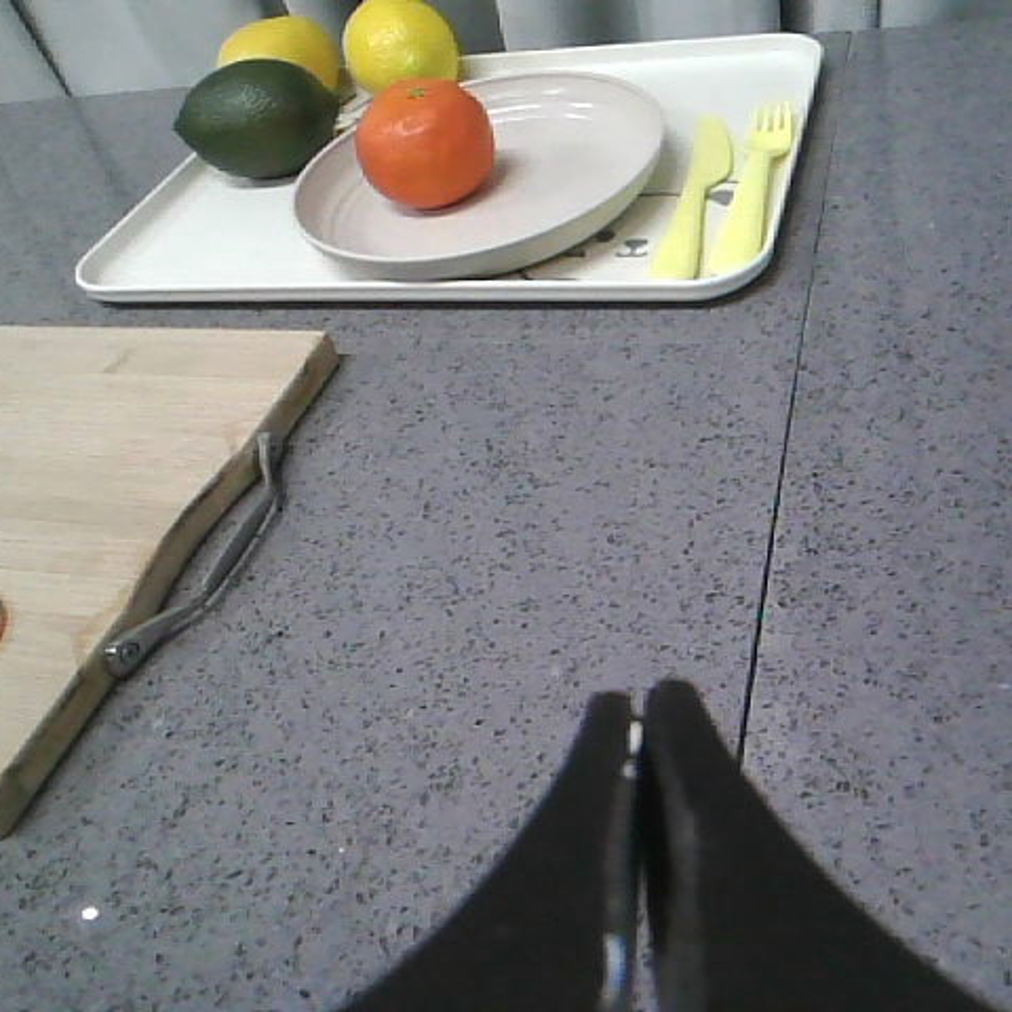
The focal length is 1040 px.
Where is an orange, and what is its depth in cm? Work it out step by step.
Pixel: (424, 131)
Endpoints: (355, 144), (494, 144)
Apparent size = 494 - 355 = 139 px
Physical size ≈ 7.0 cm
Depth = focal length * physical size / apparent size = 1040 * 7.0 / 139 = 52.4 cm
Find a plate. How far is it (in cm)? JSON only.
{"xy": [574, 135], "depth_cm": 60.6}
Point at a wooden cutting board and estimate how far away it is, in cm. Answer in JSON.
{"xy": [110, 437], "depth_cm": 43.8}
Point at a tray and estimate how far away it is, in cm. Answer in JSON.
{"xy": [209, 237], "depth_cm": 58.5}
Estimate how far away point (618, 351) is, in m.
0.452
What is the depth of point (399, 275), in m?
0.490
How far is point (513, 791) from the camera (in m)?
0.303
